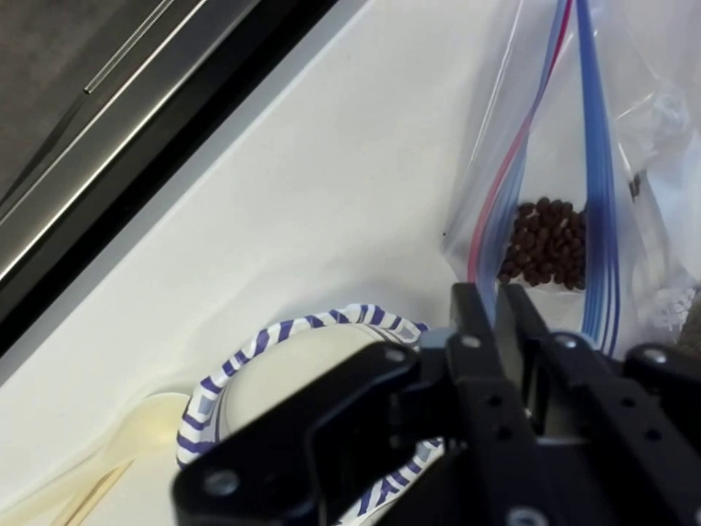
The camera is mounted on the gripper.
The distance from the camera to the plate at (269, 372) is 12 inches.
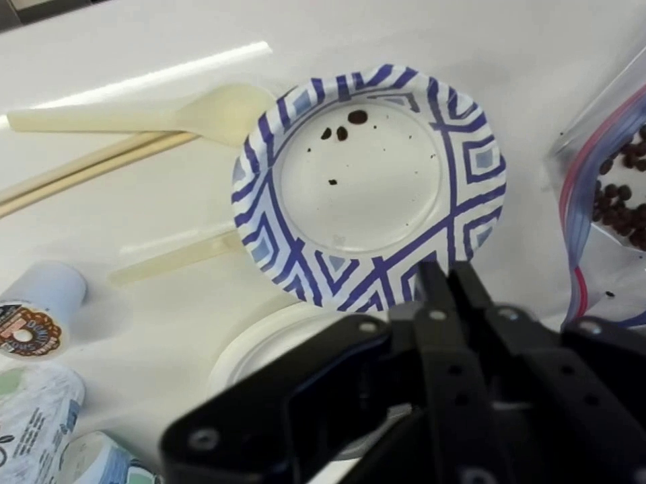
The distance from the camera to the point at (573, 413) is 3 inches.
